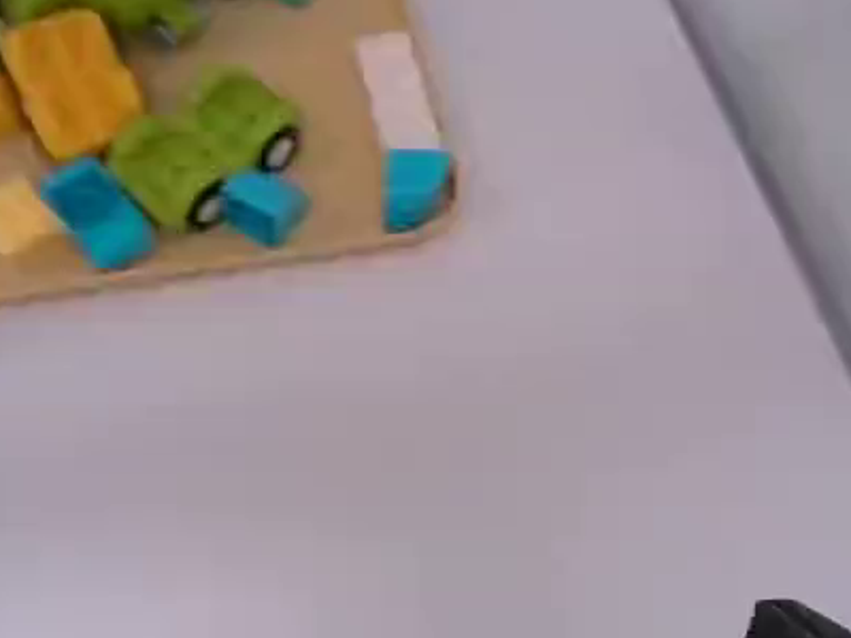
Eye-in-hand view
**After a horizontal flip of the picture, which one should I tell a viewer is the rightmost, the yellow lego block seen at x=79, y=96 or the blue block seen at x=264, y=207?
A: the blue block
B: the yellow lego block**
B

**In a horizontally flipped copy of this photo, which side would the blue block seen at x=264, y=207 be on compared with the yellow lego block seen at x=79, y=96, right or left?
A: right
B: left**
B

